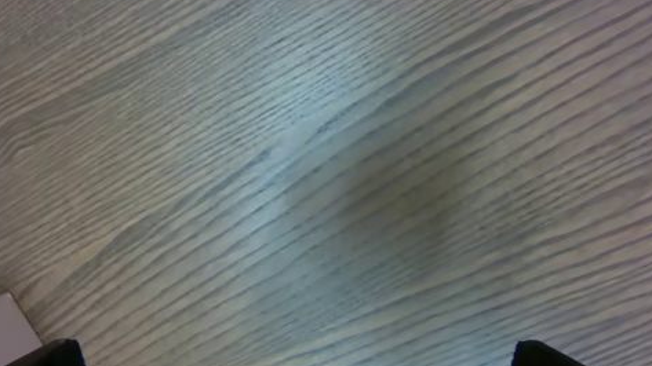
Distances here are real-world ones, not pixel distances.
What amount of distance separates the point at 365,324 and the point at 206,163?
0.478 ft

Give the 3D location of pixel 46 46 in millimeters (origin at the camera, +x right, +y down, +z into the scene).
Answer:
(-181, -89, 278)

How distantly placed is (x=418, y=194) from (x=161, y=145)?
16.4 centimetres

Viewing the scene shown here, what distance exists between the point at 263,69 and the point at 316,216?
9.6cm

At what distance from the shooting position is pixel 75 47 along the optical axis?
0.277m

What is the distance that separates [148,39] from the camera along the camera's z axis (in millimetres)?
274

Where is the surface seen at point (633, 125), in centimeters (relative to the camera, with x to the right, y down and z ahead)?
(17.2, -3.2, 26.6)

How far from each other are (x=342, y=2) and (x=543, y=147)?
144mm

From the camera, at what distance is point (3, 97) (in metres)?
0.283

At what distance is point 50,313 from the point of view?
0.299 meters

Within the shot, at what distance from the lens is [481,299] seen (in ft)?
0.923

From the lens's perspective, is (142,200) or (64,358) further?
(142,200)

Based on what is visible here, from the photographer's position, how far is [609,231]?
27.3 centimetres

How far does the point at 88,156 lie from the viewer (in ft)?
0.934

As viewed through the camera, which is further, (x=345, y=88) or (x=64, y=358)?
(x=345, y=88)

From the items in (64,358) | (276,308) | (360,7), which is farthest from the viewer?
(276,308)

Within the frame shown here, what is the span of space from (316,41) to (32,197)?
0.218 m

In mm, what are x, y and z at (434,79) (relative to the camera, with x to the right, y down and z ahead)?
(63, -60, 268)

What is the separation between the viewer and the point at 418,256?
0.920 feet

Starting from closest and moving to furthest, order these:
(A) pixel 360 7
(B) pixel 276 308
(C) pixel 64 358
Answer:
(C) pixel 64 358
(A) pixel 360 7
(B) pixel 276 308

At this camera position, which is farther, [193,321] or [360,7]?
[193,321]

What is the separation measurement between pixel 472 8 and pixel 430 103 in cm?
5.7

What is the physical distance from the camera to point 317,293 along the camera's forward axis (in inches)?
11.28
